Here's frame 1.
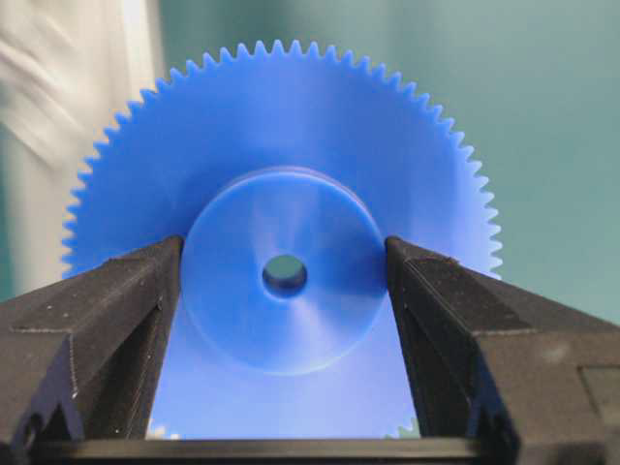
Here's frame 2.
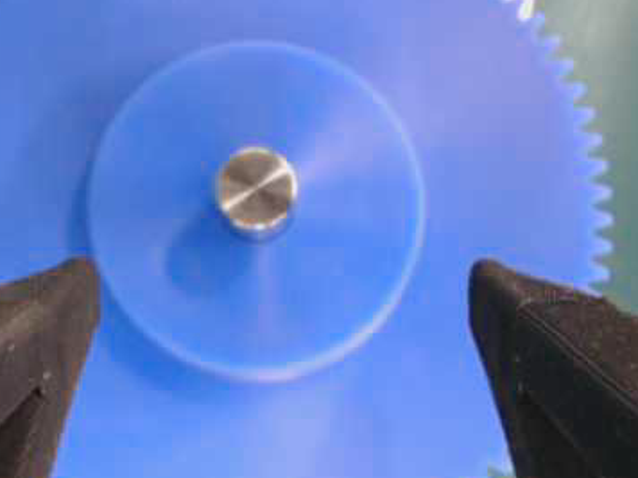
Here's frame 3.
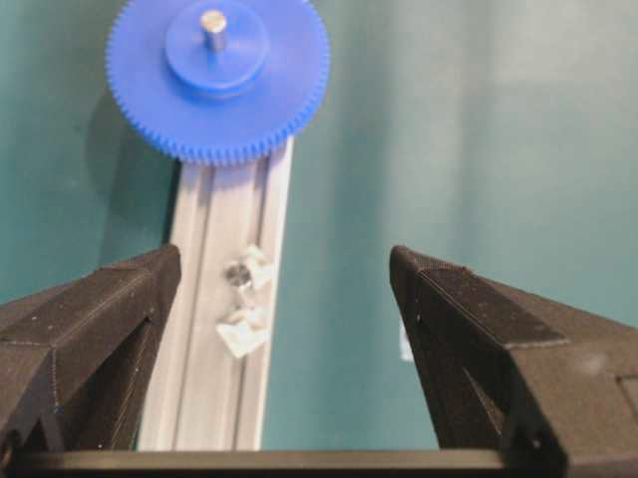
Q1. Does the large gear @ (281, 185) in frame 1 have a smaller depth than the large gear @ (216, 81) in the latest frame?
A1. Yep

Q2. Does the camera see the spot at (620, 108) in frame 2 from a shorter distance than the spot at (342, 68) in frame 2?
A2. Nope

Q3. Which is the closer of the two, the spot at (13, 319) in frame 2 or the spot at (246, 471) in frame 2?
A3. The spot at (13, 319) in frame 2

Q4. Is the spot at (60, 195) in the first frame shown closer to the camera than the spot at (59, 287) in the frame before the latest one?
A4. Nope

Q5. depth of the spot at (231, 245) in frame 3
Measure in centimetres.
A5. Around 34 centimetres

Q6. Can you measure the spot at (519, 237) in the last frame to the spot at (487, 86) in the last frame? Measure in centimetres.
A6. Around 10 centimetres

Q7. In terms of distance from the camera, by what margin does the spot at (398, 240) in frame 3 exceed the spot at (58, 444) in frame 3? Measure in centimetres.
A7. Around 28 centimetres

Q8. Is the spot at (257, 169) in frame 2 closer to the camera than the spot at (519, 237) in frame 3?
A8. Yep

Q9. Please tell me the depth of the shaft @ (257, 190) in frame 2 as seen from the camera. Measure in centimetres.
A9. Around 14 centimetres

